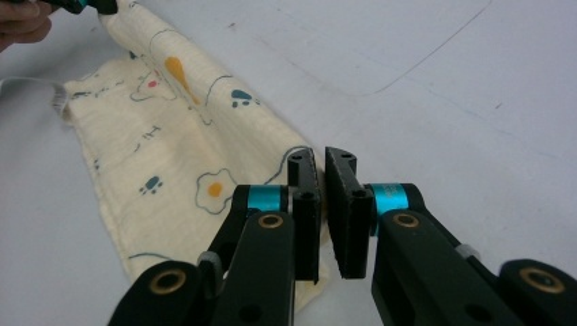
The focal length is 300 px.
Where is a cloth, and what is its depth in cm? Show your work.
Position in the image: (181, 133)
Endpoints: (99, 199), (222, 69)
Apparent size = sqrt((222 - 99)^2 + (199 - 69)^2) = 179 px
Real size ≈ 12.4 cm
Depth = focal length * real size / apparent size = 300 * 12.4 / 179 = 20.8 cm
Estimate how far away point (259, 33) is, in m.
0.249
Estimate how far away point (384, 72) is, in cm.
19.0
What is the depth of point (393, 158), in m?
0.158
